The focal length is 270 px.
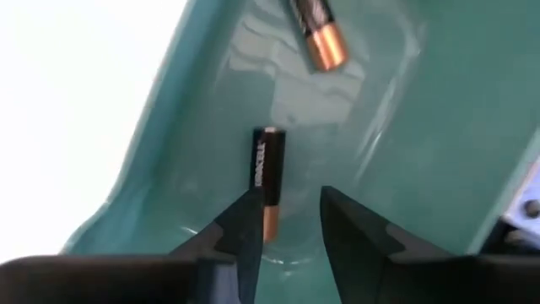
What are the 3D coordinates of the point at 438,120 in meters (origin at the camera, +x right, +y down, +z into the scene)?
(0.071, -0.013, 0.114)

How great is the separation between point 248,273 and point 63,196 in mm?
108

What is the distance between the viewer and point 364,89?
0.417ft

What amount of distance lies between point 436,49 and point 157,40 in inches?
4.84

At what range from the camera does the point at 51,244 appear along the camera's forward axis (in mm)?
131

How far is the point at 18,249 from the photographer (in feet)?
0.425

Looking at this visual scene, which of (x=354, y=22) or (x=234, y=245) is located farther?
(x=354, y=22)

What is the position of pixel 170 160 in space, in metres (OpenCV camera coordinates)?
(-0.046, 0.004, 0.127)

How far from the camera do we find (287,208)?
0.134 m

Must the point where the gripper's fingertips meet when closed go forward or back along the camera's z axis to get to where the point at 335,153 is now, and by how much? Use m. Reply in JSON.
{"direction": "forward", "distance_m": 0.023}

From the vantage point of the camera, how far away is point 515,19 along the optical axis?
9.4cm

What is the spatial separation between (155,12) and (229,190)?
0.277ft

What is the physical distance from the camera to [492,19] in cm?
10.0

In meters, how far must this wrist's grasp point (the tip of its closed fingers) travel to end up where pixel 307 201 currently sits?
0.027

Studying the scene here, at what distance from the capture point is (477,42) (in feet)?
0.344

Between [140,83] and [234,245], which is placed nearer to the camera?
[234,245]

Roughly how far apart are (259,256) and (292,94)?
72 millimetres

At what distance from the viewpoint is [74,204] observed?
0.421ft

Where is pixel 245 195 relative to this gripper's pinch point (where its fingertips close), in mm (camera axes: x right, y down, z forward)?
(-19, -4, -17)

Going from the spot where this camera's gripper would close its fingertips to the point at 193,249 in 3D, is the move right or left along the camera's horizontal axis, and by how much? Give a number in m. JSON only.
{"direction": "left", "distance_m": 0.027}

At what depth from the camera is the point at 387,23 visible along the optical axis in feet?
0.398

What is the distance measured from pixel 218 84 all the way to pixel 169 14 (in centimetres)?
3.6

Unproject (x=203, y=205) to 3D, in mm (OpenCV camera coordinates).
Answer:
(-31, 25, 130)

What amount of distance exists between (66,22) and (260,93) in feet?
0.283

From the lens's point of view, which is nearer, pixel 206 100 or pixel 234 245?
pixel 234 245
